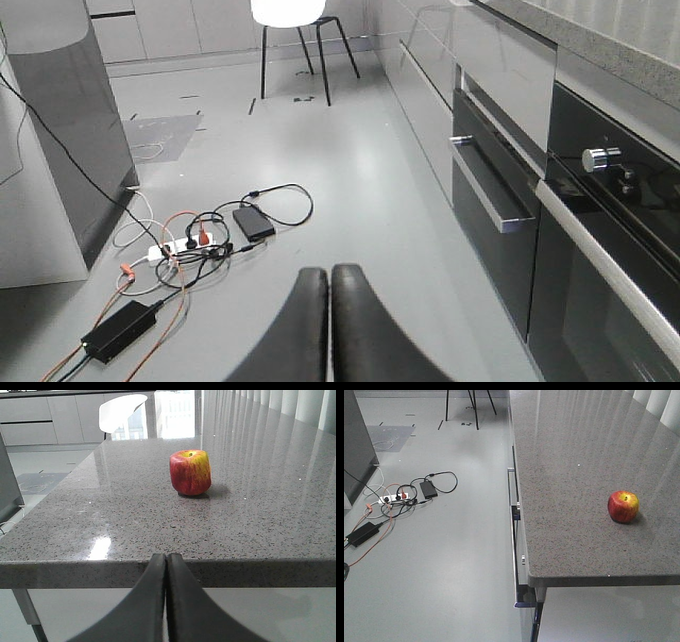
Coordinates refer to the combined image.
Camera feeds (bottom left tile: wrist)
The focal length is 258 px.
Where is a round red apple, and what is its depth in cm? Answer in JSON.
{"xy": [189, 473], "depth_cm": 38.6}
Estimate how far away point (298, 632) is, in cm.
31.7
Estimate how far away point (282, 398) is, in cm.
108.3
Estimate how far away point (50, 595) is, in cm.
31.3
